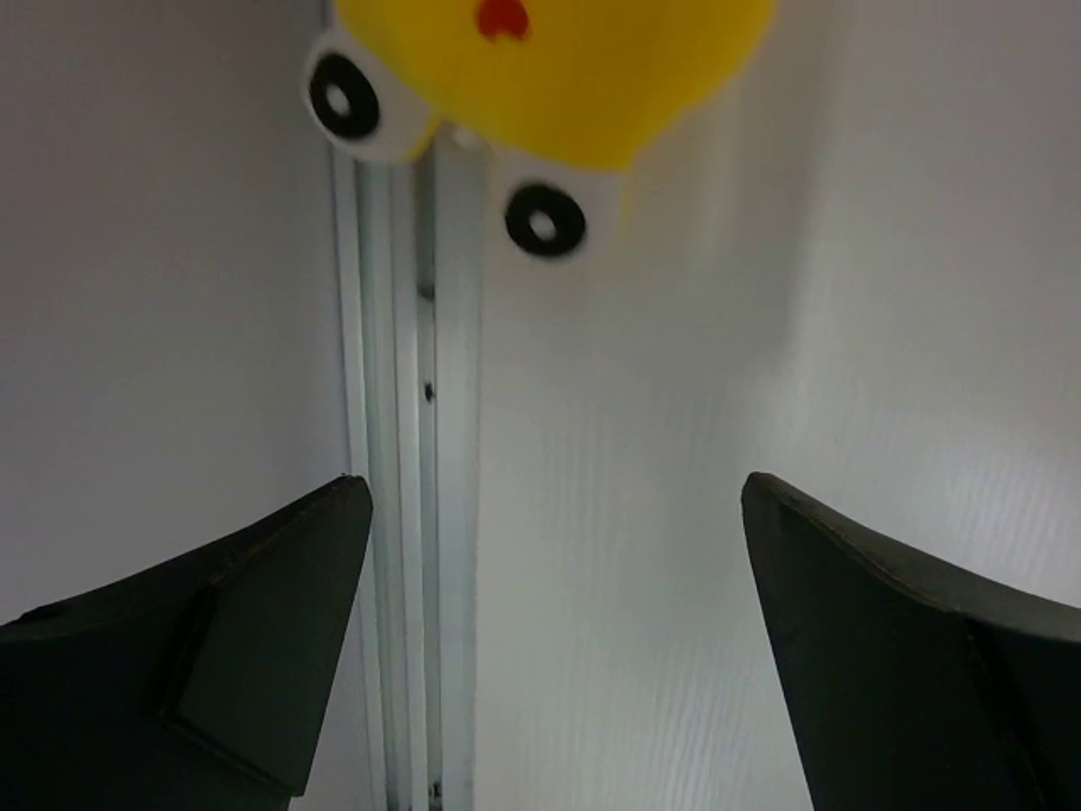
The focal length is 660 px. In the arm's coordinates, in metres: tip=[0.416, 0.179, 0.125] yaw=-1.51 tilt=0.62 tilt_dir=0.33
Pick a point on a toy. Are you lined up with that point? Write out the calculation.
Toy: pixel (568, 85)
Where the gripper would land, going straight down: (608, 384)
Error right in the image ≈ -0.001 m
Error up in the image ≈ 0.088 m
Image right, in the arm's axes = (cos(yaw), sin(yaw)) = (cos(-1.51), sin(-1.51)) = (0.061, -0.998)
Image up, in the arm's axes = (-sin(yaw), cos(yaw)) = (0.998, 0.061)
Move = error right · image right + error up · image up = -0.001 · (0.061, -0.998) + 0.088 · (0.998, 0.061) = (0.088, 0.006) m
Target = tip + move = (0.416, 0.179) + (0.088, 0.006) = (0.504, 0.185) m
Distance to move = √(0.088² + 0.006²) = 0.088 m
Lined up (within 0.02 m)? 0.088 ≥ 0.02, so no
